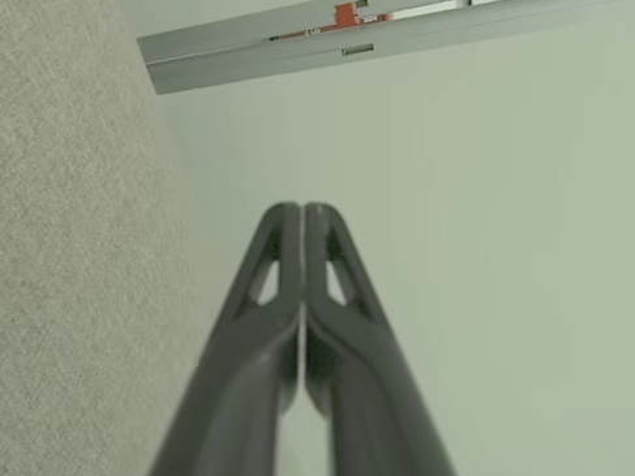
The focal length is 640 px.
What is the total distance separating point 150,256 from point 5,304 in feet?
0.41

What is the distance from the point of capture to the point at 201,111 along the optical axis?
0.74 meters

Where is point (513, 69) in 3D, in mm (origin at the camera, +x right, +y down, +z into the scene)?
(215, -187, 704)

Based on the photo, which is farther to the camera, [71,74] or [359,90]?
[359,90]

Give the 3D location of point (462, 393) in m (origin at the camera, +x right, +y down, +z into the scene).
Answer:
(0.218, 0.232, 1.002)

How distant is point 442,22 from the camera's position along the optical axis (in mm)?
676

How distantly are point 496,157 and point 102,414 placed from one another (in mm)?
601

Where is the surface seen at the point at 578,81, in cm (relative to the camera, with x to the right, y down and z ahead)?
(28.8, -17.5, 71.0)

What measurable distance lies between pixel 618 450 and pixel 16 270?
107.3 cm

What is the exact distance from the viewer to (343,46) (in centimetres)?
69.3

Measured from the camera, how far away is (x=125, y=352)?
306mm

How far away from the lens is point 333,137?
0.76 metres

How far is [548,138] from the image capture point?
75.0 cm

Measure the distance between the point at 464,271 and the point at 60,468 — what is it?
2.255 feet

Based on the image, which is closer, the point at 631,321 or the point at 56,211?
the point at 56,211

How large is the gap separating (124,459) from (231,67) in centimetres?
51.4

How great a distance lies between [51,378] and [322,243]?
19.2 centimetres

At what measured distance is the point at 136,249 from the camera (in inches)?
13.06

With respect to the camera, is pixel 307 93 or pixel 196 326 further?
pixel 307 93

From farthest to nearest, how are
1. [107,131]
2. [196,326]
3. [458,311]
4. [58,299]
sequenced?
[458,311], [196,326], [107,131], [58,299]

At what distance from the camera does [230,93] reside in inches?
28.74

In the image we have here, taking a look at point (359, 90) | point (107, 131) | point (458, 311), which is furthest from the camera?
point (458, 311)

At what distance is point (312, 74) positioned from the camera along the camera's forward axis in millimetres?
713
